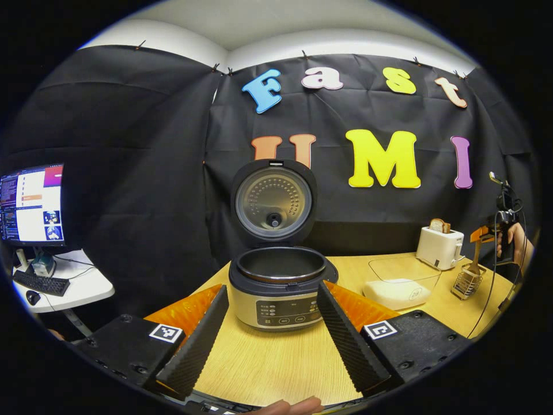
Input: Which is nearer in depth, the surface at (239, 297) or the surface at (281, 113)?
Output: The surface at (239, 297)
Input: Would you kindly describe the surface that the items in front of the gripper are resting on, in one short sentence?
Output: They are on a light wooden table.
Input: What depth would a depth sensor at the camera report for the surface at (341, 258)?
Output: 728 millimetres
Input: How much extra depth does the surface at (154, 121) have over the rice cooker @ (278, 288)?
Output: 374 millimetres
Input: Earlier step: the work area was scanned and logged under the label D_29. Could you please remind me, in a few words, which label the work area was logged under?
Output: Label D_29
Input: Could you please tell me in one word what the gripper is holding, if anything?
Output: Nothing
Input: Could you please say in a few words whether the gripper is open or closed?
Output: It is open.
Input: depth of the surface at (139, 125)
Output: 568 millimetres
